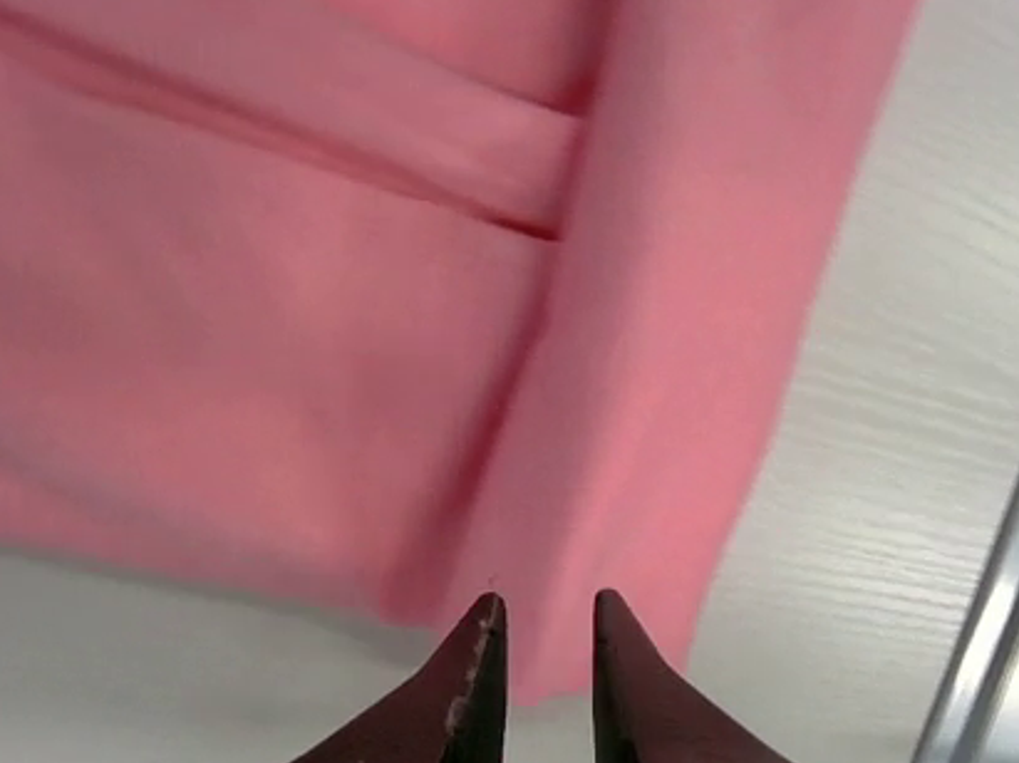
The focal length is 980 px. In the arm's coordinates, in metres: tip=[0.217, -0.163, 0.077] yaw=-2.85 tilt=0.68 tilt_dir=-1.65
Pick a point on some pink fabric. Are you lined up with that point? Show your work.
Pink fabric: pixel (348, 251)
Going straight down, the gripper lands at: (455, 500)
Gap right in the image ≈ -0.021 m
Gap up in the image ≈ 0.053 m
Image right, in the arm's axes = (cos(yaw), sin(yaw)) = (cos(-2.85), sin(-2.85)) = (-0.958, -0.287)
Image up, in the arm's axes = (-sin(yaw), cos(yaw)) = (0.287, -0.958)
Move = gap right × image right + gap up × image up = -0.021 × (-0.958, -0.287) + 0.053 × (0.287, -0.958) = (0.035, -0.045) m
Goal = tip + move = (0.217, -0.163) + (0.035, -0.045) = (0.252, -0.208) m
Length of the move = √(0.035² + (-0.045)²) = 0.057 m
Lined up (within 0.02 m)? 0.057 ≥ 0.02, so no
